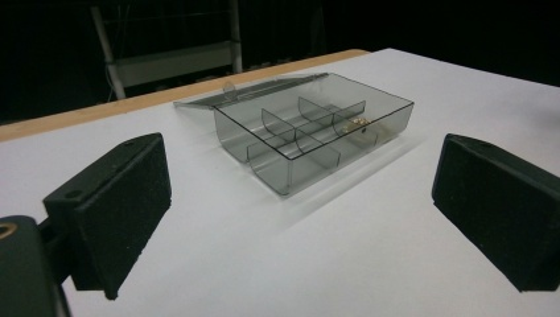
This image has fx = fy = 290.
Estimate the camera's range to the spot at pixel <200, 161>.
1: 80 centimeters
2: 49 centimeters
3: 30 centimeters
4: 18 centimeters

3

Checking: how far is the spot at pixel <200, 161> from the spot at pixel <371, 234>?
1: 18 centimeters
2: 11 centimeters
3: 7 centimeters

1

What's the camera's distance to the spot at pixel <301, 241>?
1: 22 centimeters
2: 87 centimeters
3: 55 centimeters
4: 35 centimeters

1

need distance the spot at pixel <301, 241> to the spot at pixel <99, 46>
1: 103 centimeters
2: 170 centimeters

2

